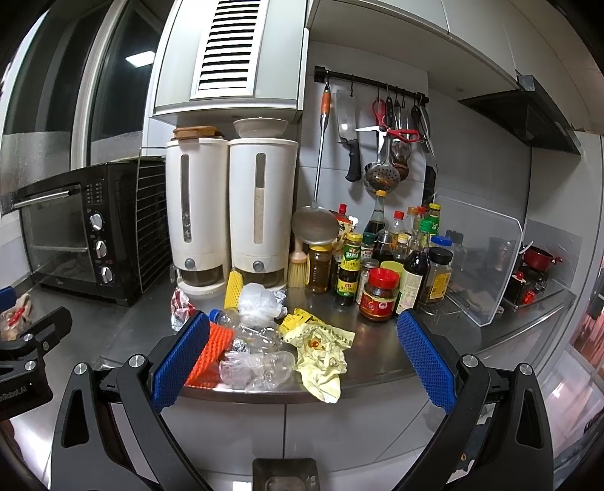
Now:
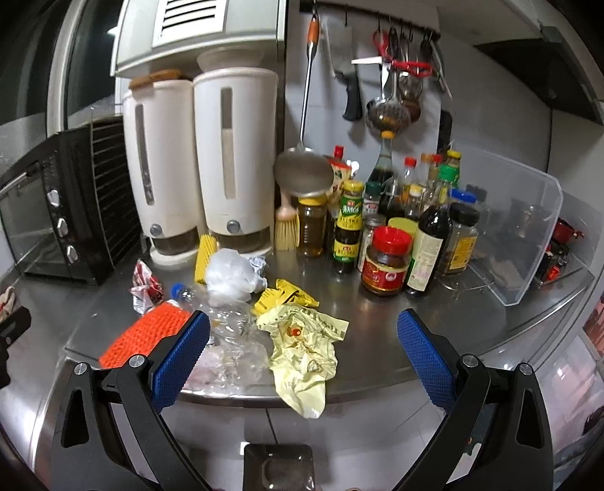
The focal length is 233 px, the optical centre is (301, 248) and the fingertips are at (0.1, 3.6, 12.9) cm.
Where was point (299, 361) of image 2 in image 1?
[321, 360]
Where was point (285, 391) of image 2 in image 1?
[310, 384]
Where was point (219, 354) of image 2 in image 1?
[260, 358]
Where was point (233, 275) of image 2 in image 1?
[262, 303]
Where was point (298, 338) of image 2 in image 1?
[317, 348]
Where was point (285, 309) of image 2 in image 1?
[307, 326]
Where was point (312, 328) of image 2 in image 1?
[327, 339]
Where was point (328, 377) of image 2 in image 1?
[342, 372]
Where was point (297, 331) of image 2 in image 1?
[315, 343]
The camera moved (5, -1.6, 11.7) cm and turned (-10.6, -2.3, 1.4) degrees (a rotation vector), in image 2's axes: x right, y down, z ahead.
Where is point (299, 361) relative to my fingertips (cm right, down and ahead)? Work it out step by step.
In image 1: (321, 360)
Lens distortion: too large to triangulate
Depth ≈ 25.3 cm
Right of the camera ≈ -0.2 cm
Down from the camera ≈ 13.4 cm
From the fingertips = (right, down, depth) − fingertips = (-0.2, 13.4, 25.3) − (0.1, 3.6, 12.9) = (-0.3, 9.8, 12.4) cm
Between the fingers? no
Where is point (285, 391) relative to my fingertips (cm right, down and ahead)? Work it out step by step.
In image 1: (310, 384)
Lens distortion: noticeable, but triangulation still works here
Without the rotation = (310, 384) rotated by (10.6, 2.3, -1.4) degrees = (321, 331)
Parallax in y = 331 − 391 = -60 px
Pixels from centre = 331 − 248 = 83 px
Depth = (focal length × move down − pixels from centre × move ahead) ÷ parallax = (233 × (-1.6) − 83 × 11.7) ÷ (-60) = (-372.8 − 971.1) ÷ (-60) = -1343.9 ÷ (-60) = 22.4 cm
Right of the camera ≈ -1.8 cm
Down from the camera ≈ 16.0 cm
From the fingertips = (right, down, depth) − fingertips = (-1.8, 16.0, 22.4) − (0.1, 3.6, 12.9) = (-1.9, 12.4, 9.5) cm
Between the fingers? no
